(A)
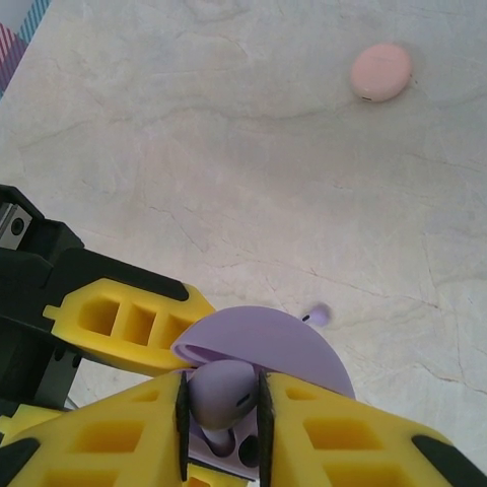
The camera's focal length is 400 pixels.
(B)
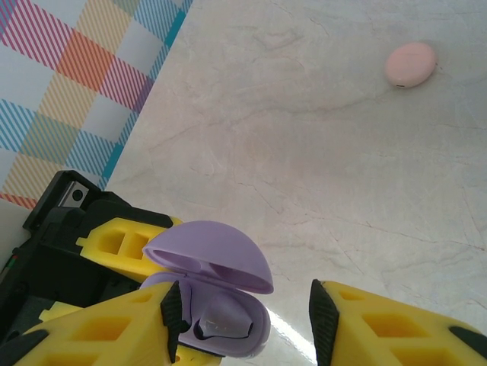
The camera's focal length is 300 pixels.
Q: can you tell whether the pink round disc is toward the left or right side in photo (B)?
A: Right.
